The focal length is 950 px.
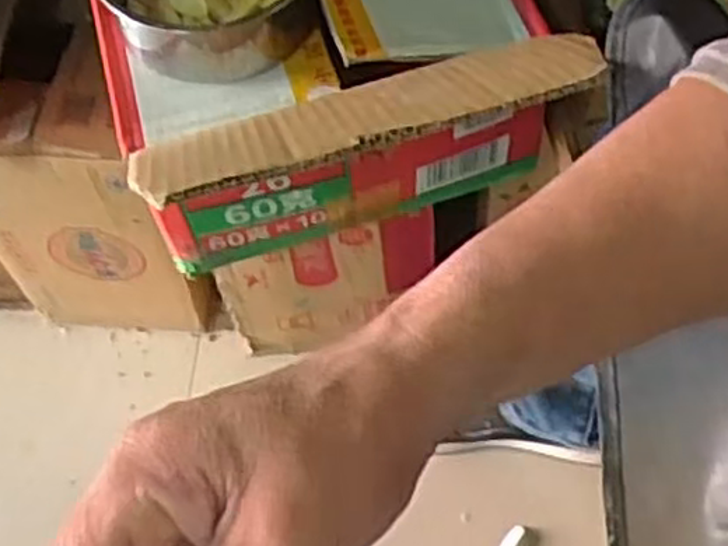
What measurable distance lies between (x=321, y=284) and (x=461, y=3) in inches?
12.72

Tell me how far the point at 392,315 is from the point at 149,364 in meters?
0.67

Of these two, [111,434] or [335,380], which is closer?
[335,380]

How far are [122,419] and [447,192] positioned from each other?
0.43m

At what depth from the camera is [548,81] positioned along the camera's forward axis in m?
0.43

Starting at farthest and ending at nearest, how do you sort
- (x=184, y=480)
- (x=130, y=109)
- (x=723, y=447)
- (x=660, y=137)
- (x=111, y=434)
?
(x=111, y=434)
(x=130, y=109)
(x=723, y=447)
(x=660, y=137)
(x=184, y=480)

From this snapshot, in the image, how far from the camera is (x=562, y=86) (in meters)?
0.43

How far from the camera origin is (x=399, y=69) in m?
0.52

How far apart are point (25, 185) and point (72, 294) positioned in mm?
179

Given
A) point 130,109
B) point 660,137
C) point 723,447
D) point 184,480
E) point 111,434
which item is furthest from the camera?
point 111,434

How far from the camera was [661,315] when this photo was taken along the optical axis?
1.083 ft

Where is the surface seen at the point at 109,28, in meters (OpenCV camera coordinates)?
(-0.148, -0.142, 0.552)

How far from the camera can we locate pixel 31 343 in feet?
3.11

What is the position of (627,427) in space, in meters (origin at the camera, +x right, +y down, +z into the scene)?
(0.121, 0.071, 0.439)

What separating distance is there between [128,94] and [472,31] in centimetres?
20.2

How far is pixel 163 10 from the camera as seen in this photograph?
563mm

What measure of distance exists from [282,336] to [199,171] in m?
0.48

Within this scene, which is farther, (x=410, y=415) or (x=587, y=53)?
(x=587, y=53)

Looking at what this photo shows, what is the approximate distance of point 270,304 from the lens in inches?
33.06

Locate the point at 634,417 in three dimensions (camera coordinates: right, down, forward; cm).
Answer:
(12.4, 6.6, 43.8)

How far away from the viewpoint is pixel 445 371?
0.958 ft

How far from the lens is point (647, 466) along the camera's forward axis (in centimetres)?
43.6

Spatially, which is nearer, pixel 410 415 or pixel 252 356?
pixel 410 415
